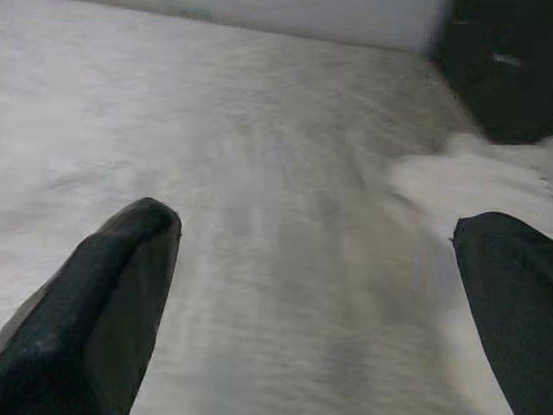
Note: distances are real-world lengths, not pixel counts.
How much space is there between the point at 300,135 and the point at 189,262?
39.8 cm

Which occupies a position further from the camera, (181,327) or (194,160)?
(194,160)

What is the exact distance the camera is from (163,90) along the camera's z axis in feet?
3.035

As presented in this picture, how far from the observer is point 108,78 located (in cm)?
92.4

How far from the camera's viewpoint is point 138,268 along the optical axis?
0.246 ft

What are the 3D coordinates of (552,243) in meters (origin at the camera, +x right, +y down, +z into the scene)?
(0.052, 0.007, 0.079)

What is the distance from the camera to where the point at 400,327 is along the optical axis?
0.560 metres

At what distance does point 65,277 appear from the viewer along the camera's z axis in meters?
0.065

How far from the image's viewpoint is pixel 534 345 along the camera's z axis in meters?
0.073

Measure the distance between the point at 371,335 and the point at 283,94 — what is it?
2.052 feet

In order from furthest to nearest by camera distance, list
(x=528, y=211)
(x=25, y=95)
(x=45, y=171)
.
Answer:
(x=25, y=95), (x=45, y=171), (x=528, y=211)

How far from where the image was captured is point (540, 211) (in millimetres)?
515

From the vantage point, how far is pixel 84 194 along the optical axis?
2.150 ft

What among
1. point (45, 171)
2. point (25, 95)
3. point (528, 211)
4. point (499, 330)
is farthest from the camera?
point (25, 95)

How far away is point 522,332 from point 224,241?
0.566 metres

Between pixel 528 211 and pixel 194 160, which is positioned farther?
pixel 194 160

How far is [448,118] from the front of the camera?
1.017 m

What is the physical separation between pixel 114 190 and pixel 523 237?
0.666 metres

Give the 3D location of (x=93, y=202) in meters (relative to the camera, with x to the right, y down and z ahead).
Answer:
(-0.277, -0.008, 0.647)

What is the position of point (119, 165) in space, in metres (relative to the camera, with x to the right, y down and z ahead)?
(-0.265, -0.071, 0.723)

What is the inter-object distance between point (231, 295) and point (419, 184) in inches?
12.72

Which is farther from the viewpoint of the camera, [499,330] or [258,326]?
[258,326]

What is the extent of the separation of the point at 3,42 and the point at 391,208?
0.943 metres
